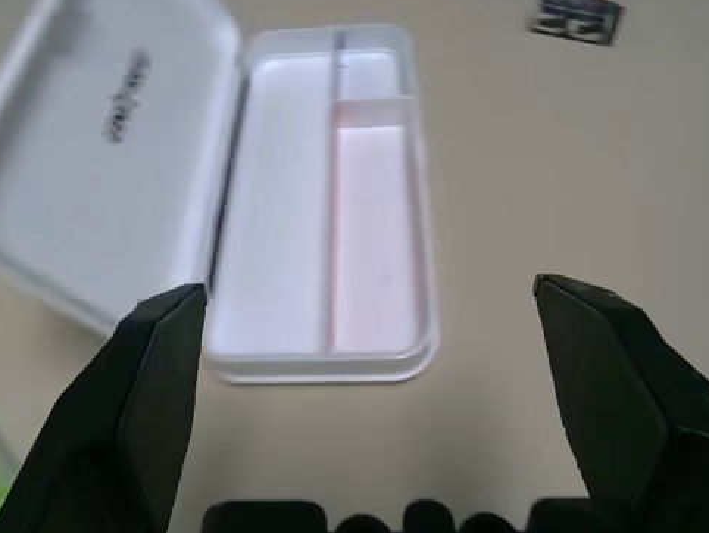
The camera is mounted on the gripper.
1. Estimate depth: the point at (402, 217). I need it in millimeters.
244 mm
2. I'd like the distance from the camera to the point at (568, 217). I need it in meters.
0.243 m
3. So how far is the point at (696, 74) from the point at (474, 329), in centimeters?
19.6 cm
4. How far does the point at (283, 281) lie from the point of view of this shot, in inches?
8.8 in
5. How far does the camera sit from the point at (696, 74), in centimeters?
30.1 cm
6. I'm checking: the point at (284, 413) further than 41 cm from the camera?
no
